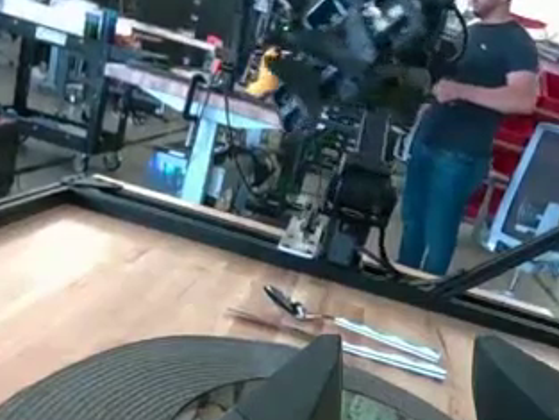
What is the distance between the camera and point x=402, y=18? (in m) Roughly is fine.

about 0.53m

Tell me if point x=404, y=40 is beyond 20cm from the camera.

yes

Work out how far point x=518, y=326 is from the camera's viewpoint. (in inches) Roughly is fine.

about 29in

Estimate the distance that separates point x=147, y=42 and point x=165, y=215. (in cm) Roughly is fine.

about 309cm

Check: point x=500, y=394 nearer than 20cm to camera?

yes

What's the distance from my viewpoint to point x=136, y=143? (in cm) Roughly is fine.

about 392cm

